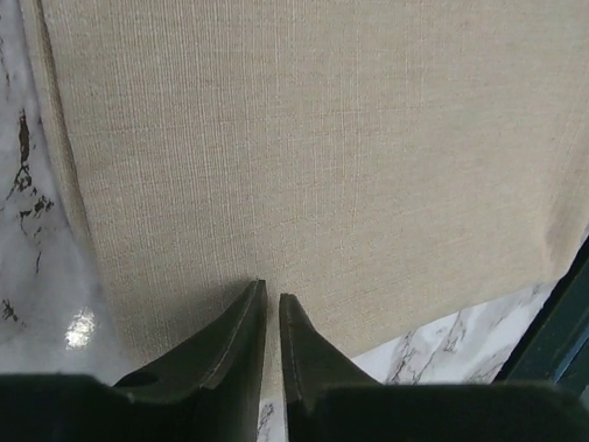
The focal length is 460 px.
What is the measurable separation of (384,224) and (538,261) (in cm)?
11.8

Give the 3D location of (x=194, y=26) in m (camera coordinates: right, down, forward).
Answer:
(-0.028, -0.055, 0.131)

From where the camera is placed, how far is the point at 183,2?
0.417 ft

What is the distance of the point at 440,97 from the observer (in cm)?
18.2

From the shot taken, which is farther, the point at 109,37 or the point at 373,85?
the point at 373,85

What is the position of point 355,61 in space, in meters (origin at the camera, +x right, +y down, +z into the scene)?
(0.021, -0.055, 0.160)

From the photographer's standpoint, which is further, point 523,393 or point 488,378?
point 488,378

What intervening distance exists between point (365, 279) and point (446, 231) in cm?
4.5

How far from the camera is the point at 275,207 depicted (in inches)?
6.43

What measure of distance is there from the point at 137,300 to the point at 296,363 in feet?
0.277

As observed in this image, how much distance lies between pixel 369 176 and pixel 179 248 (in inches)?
3.03

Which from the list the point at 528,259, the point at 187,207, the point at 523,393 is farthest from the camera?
the point at 528,259

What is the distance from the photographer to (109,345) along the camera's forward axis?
0.153m

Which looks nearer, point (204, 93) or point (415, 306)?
point (204, 93)

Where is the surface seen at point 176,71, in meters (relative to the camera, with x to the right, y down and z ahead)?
(-0.034, -0.043, 0.133)

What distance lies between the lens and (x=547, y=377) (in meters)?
0.341

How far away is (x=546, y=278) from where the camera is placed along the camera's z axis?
0.261 metres

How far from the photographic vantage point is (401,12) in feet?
0.531

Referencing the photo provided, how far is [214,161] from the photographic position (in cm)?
14.7

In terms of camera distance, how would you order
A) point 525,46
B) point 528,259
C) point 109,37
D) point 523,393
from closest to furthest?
point 523,393 → point 109,37 → point 525,46 → point 528,259

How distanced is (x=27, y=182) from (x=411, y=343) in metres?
0.194

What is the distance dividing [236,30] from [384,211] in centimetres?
9.0

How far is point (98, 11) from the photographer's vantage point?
0.387 feet
